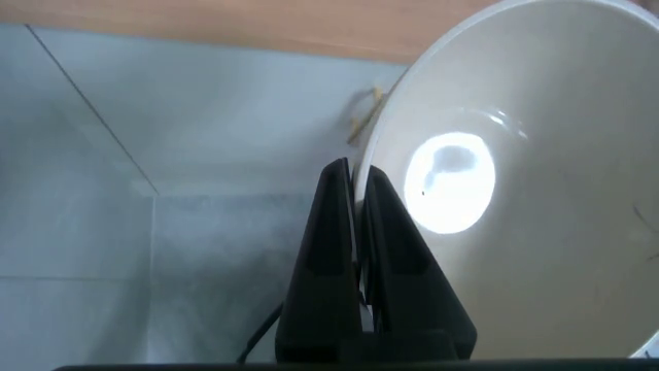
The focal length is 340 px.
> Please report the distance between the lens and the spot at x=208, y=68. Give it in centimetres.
Roughly 38.5 cm.
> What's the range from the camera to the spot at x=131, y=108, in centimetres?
Roughly 44.7 cm.
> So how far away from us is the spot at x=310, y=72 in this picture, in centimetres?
Roughly 41.5 cm.
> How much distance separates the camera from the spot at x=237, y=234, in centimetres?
Roughly 97.9 cm.
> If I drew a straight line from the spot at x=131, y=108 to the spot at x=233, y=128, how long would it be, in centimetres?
Roughly 14.6 cm.
